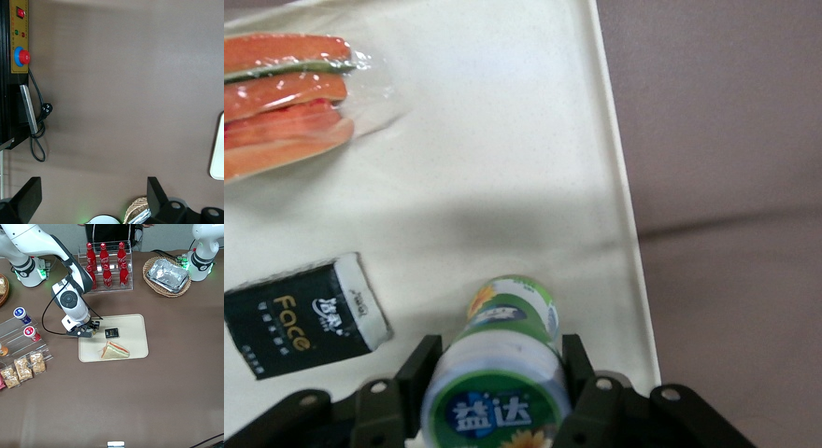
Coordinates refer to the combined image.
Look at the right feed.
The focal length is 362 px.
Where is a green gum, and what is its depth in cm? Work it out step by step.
Location: (499, 374)
Endpoints: (438, 361), (561, 361)
Apparent span = 561 - 438 = 123 px
Real span: about 4.3 cm
Distance = focal length * real span / apparent span = 362 * 4.3 / 123 = 12.7 cm
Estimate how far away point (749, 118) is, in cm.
18.0
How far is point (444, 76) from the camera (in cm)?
18.2
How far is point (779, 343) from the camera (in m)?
0.207
